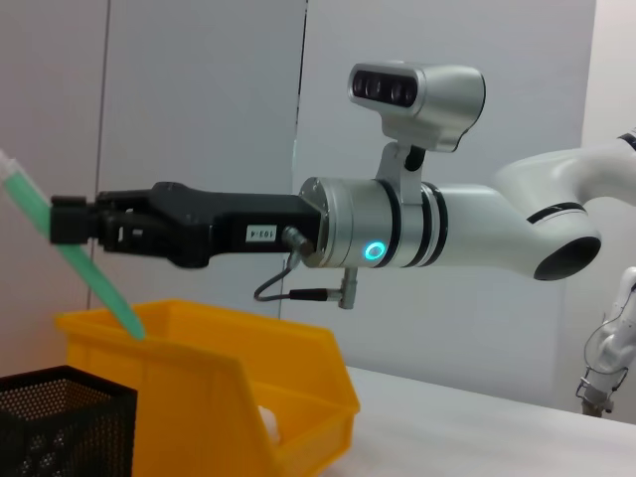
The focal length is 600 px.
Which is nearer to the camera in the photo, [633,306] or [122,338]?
[122,338]

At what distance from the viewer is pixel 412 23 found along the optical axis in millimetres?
861

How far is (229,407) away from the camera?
1.374ft

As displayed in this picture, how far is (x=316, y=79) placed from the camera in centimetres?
91.3

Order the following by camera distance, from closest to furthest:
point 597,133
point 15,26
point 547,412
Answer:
point 15,26, point 547,412, point 597,133

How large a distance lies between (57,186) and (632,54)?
2.382 m

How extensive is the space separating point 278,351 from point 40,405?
0.218 meters

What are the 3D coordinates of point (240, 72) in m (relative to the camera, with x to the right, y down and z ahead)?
(-0.089, -0.215, 0.770)

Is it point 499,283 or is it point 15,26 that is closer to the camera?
point 15,26

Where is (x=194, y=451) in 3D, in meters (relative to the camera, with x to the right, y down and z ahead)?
(-0.084, 0.151, 0.438)

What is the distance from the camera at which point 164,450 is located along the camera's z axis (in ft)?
1.482

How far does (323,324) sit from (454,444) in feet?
1.113

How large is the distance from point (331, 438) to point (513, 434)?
0.907 ft

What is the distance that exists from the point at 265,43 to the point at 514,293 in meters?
0.478

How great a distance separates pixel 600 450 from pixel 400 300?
0.325 meters

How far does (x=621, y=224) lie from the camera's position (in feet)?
7.474

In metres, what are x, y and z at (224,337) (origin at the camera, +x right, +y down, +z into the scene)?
(-0.083, 0.092, 0.576)

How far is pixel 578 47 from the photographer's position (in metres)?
0.794

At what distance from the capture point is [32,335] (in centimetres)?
51.7

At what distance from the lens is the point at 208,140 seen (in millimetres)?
719

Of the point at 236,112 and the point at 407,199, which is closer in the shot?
the point at 407,199

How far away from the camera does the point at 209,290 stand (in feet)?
2.477

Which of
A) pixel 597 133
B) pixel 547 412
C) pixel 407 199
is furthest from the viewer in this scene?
pixel 597 133
